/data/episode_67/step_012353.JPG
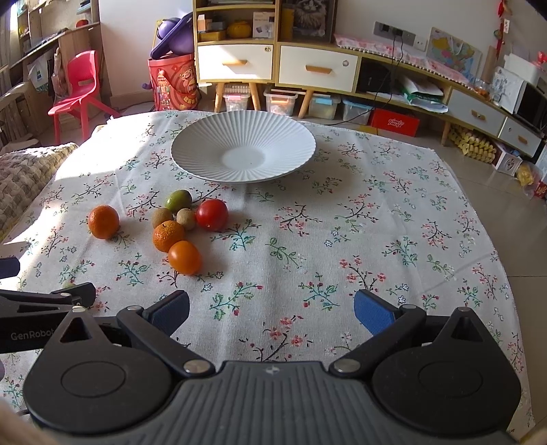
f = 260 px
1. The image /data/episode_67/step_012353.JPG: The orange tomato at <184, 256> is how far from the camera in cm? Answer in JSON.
{"answer_cm": 23.6}
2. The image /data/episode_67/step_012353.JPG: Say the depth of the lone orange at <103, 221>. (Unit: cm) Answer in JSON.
{"answer_cm": 25.2}
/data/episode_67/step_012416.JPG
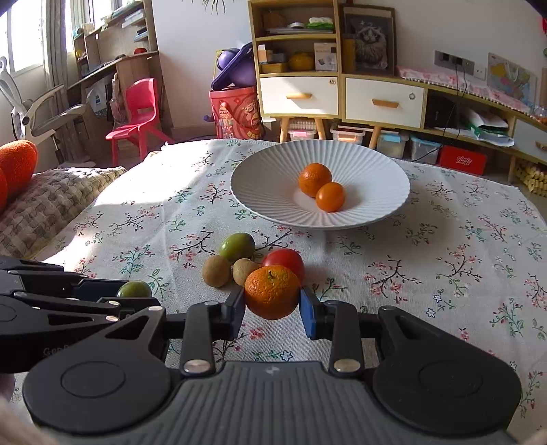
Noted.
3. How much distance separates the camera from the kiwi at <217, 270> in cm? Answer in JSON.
{"answer_cm": 21.5}
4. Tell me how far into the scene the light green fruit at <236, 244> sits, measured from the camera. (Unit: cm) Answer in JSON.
{"answer_cm": 23.1}
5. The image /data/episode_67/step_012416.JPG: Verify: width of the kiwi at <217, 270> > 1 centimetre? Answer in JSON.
{"answer": true}
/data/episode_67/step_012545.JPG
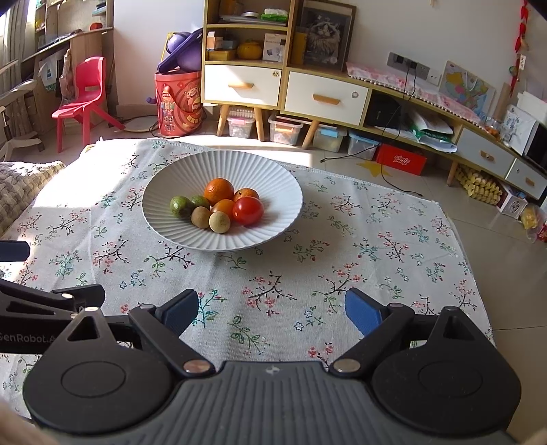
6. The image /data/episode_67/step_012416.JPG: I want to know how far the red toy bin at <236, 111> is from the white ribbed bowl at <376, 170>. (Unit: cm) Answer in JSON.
{"answer_cm": 106.1}
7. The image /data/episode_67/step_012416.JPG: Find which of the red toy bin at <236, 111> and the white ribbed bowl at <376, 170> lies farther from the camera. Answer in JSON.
{"answer": "red toy bin"}
